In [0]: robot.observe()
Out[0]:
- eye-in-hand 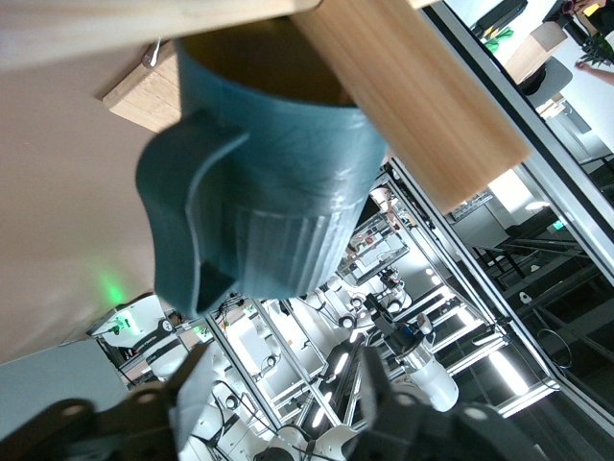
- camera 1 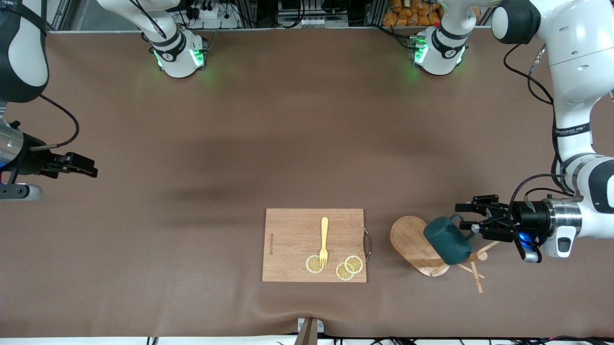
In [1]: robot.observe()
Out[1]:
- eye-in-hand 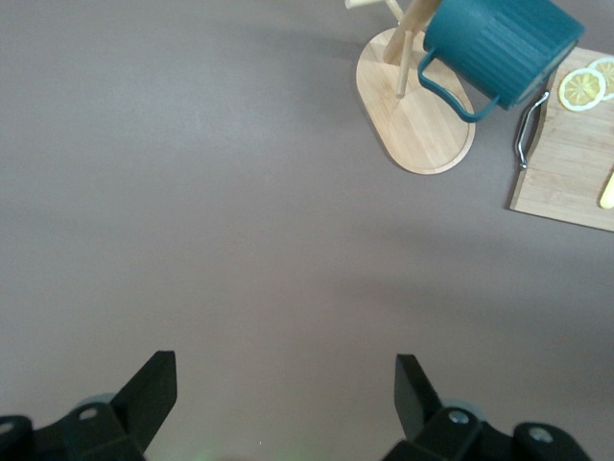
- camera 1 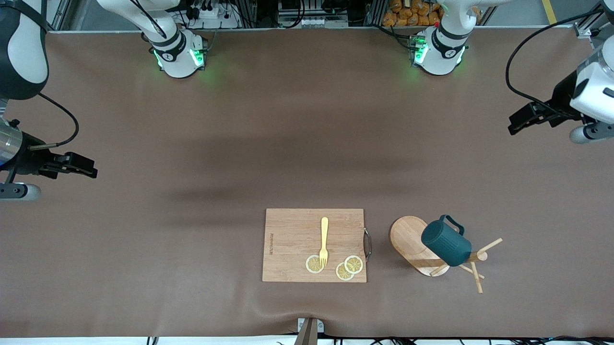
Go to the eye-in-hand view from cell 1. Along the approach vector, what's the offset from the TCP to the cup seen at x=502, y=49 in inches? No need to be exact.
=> Approx. 6in
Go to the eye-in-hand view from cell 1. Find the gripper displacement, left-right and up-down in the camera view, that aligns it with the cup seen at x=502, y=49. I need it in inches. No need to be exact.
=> Right: 6in, up: 8in
